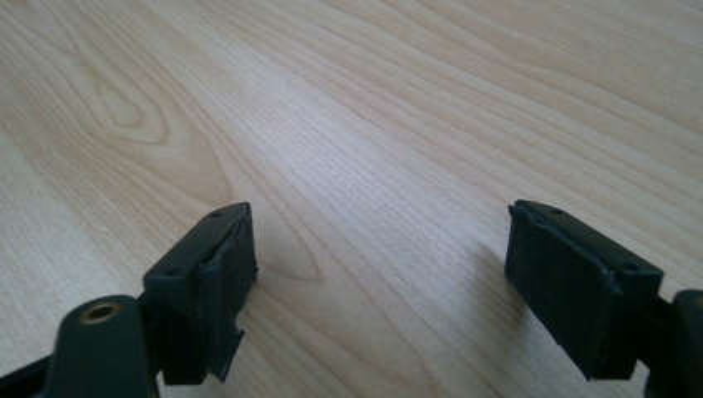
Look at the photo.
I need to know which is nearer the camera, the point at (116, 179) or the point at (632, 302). point at (632, 302)
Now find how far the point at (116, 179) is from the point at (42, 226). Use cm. 2.5
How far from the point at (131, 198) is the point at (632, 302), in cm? 13.2
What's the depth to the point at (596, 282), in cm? 6.2
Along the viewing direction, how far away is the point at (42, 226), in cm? 11.1
